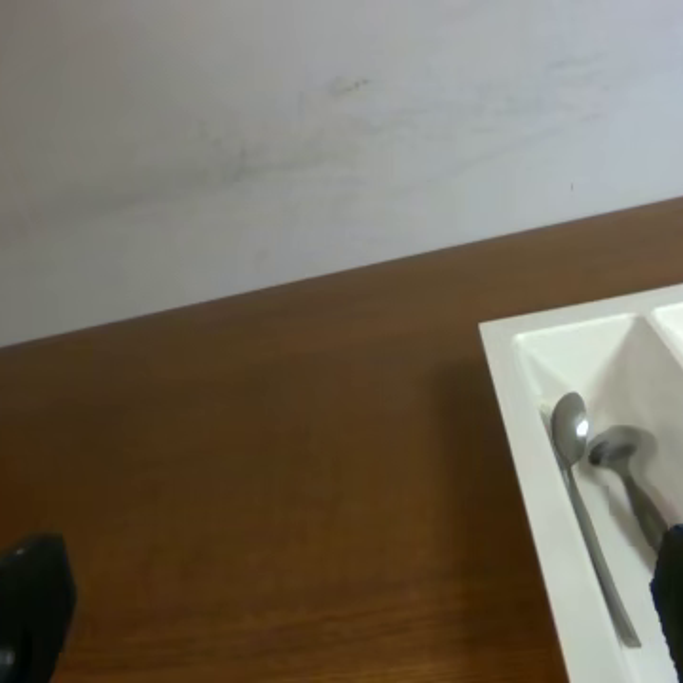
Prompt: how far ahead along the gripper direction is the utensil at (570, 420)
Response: 20.5 centimetres

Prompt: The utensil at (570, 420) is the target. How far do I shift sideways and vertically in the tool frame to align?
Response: Right: 10.7 centimetres, then down: 10.8 centimetres

